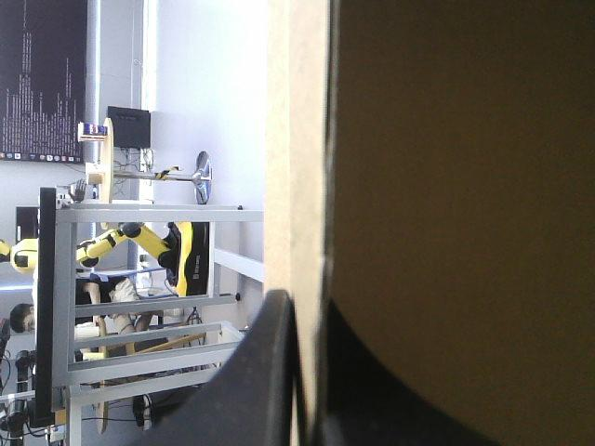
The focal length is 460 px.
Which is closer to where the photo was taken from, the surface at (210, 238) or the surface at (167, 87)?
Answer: surface at (210, 238)
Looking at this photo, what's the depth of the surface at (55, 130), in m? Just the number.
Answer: 4.97
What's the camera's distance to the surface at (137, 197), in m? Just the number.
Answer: 5.21
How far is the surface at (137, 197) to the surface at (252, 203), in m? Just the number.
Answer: 2.46
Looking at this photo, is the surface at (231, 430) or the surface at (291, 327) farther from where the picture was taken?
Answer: surface at (291, 327)
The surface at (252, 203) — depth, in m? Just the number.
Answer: 3.24
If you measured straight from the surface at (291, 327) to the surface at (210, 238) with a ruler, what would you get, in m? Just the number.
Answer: 3.55
